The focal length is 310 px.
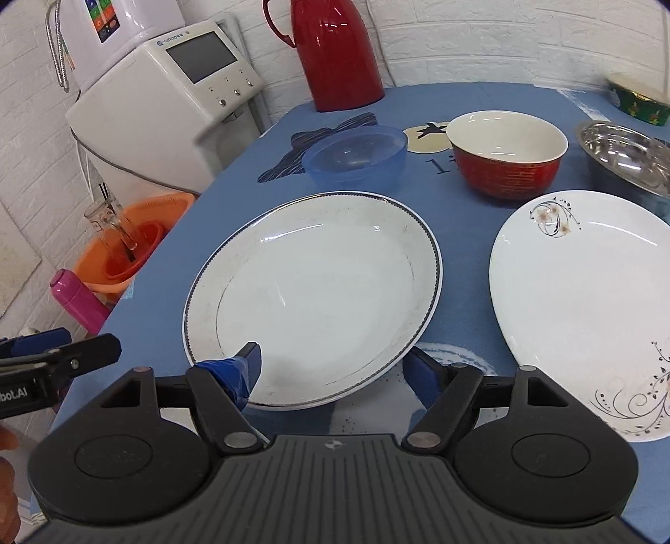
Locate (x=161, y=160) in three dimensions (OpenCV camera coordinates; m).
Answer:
(-0.367, -0.240, 0.560)

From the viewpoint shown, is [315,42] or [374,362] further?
[315,42]

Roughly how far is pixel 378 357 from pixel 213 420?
0.100m

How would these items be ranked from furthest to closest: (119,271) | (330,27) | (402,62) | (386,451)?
(119,271)
(402,62)
(330,27)
(386,451)

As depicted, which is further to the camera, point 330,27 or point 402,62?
point 402,62

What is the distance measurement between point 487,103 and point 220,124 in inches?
19.98

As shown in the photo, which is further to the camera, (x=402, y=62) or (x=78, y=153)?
(x=78, y=153)

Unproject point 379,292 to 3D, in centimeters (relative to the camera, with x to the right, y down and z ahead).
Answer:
(2.5, 1.1, 17.9)

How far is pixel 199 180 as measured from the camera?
0.585 m

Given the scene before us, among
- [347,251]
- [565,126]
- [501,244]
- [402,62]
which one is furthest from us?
[402,62]

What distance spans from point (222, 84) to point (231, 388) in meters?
0.597

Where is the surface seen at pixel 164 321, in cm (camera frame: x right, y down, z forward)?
(-15.3, 4.3, 24.8)

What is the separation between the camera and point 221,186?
41.3 cm

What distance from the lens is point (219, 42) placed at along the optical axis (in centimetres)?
49.6

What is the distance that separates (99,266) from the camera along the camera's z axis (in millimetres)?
601

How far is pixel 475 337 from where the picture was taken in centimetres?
16.7

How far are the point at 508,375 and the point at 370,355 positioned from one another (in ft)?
0.257

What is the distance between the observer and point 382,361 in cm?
13.8

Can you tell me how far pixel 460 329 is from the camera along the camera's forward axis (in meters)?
0.173

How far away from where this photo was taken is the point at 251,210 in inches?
13.13

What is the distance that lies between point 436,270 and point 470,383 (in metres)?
0.078

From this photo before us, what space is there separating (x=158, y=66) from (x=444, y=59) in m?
0.531

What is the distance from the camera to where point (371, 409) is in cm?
15.6
